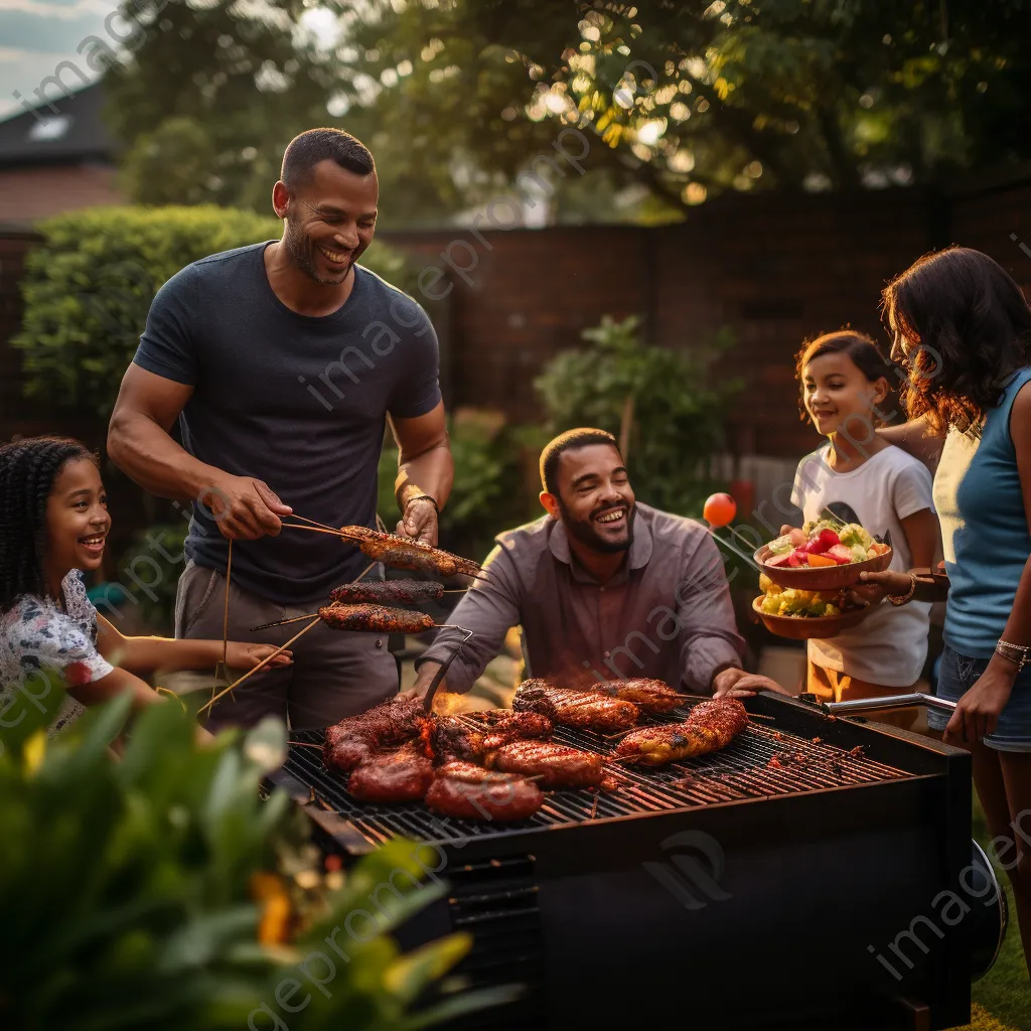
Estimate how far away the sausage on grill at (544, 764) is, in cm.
283.6
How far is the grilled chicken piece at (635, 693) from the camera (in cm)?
348.6
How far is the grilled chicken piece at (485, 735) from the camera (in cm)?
313.5
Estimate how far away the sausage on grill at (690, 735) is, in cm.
305.7
